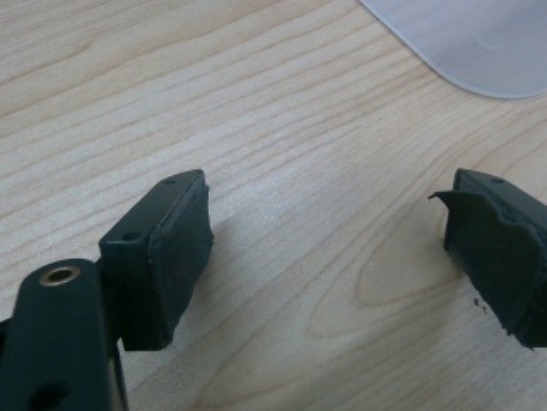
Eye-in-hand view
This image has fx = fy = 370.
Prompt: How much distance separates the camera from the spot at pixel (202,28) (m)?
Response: Approximately 0.147 m

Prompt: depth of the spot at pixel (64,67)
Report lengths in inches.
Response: Approximately 5.6 in

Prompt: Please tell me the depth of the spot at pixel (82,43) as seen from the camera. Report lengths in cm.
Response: Approximately 14.7 cm

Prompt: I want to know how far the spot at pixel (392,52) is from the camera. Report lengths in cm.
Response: Approximately 13.8 cm

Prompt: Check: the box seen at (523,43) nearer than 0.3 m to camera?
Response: Yes

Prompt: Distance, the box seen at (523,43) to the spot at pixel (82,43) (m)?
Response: Approximately 0.170 m

